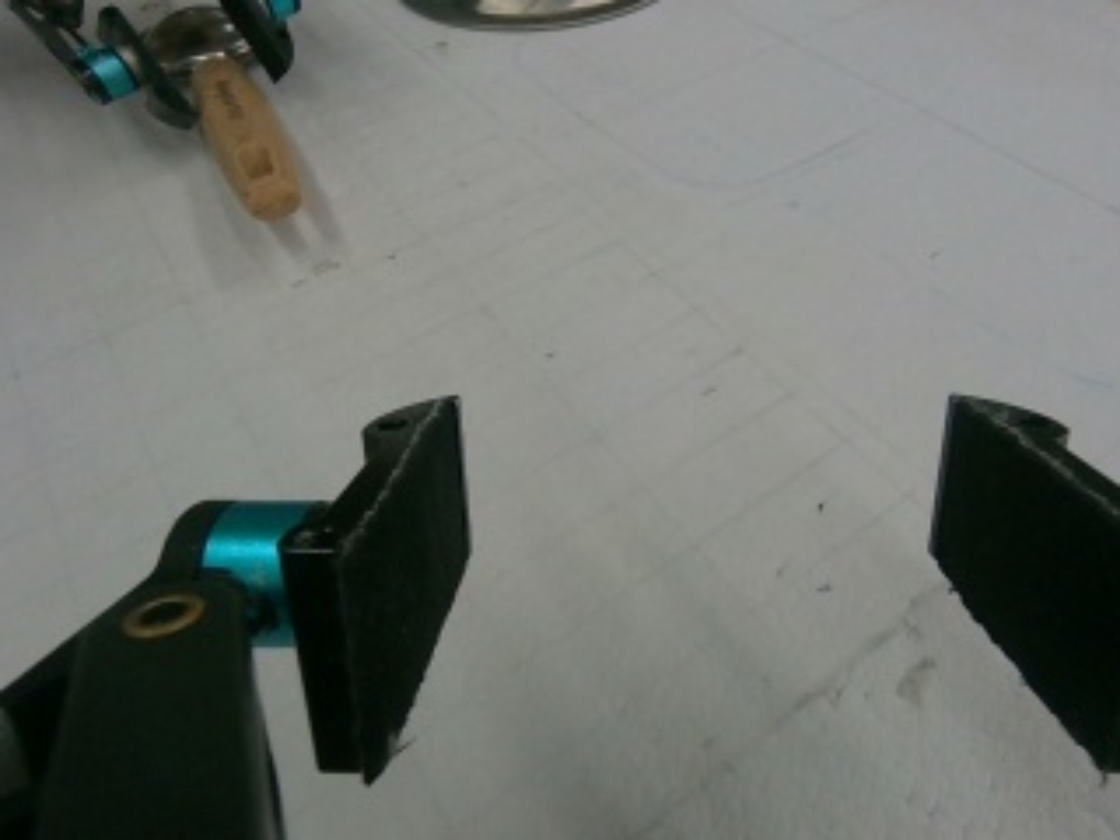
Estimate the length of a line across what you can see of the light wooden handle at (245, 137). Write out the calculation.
Actual size: about 2.3 cm
Opposite edges: (215, 152), (278, 121)
Size in pixels = sqrt((278 - 215)^2 + (152 - 121)^2) = 70 px
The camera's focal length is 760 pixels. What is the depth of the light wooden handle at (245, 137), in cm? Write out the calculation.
Distance from the camera = focal length * actual size / size in pixels = 760 * 2.3 / 70 = 25.0 cm
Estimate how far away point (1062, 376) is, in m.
0.197
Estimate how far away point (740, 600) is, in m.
0.161
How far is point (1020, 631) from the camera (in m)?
0.085
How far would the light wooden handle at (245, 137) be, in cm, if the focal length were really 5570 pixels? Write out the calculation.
Distance from the camera = focal length * actual size / size in pixels = 5570 * 2.3 / 70 = 183.0 cm
